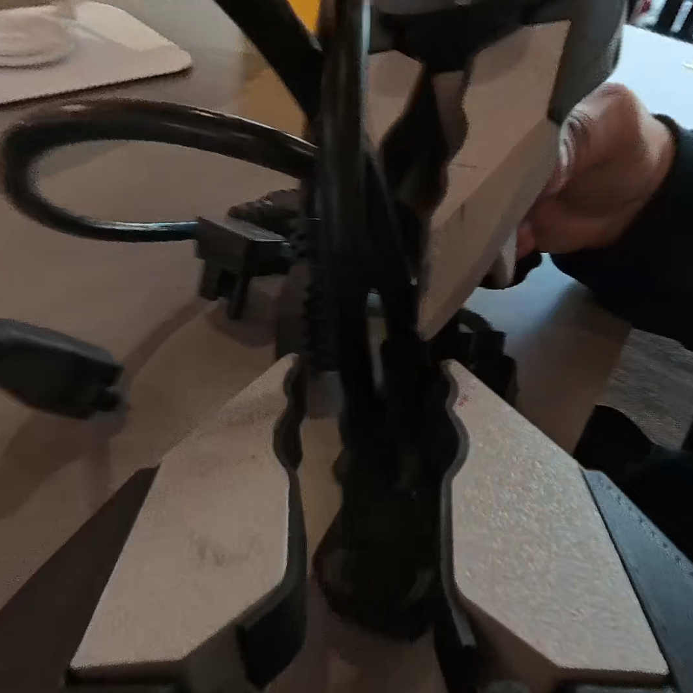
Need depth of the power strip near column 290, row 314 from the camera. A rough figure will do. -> 25cm
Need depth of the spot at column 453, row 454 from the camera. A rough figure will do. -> 10cm
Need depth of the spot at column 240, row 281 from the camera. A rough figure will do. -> 26cm
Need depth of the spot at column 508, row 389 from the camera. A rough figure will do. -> 21cm
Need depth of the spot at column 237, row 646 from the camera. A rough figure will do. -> 6cm
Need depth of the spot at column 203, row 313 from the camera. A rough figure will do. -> 27cm
